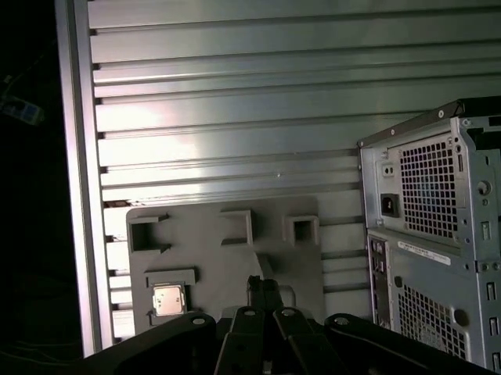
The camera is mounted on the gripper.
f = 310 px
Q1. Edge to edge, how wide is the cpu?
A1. Approx. 3.4 cm.

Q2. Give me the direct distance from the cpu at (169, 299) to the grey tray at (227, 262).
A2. Approx. 7.5 cm.

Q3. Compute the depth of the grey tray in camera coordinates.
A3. Approx. 35.4 cm.

